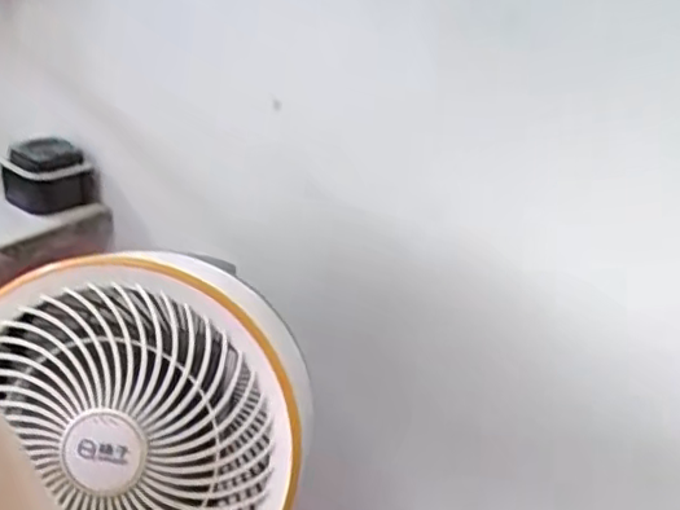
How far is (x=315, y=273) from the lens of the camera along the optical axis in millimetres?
609

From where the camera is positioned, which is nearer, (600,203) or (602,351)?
(600,203)

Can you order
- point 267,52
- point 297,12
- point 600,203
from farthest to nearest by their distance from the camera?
point 267,52
point 600,203
point 297,12

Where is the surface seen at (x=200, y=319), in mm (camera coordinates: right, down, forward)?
(-88, 40, 457)

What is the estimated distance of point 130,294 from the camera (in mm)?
464

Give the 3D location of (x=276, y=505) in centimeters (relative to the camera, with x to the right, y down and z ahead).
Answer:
(-4.1, 16.3, 47.2)

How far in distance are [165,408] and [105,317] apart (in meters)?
0.069

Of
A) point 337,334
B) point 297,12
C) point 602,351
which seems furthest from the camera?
point 337,334

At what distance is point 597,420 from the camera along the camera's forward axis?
0.583 m

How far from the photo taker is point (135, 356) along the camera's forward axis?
462mm

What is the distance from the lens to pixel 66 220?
2.551ft

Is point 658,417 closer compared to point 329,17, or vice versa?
point 329,17

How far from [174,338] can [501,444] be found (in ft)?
1.071

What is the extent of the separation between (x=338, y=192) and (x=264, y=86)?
8.6 cm

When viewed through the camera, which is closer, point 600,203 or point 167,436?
point 600,203

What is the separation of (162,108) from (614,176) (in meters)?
0.407

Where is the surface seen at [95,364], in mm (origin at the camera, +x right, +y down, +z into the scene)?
(-155, 69, 463)

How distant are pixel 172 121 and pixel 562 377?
0.378 metres

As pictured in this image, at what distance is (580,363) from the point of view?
21.07 inches

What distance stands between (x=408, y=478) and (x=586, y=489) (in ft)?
0.543

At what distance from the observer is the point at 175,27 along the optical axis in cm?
50.8

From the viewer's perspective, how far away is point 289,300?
673mm

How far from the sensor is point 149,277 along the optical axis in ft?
1.514
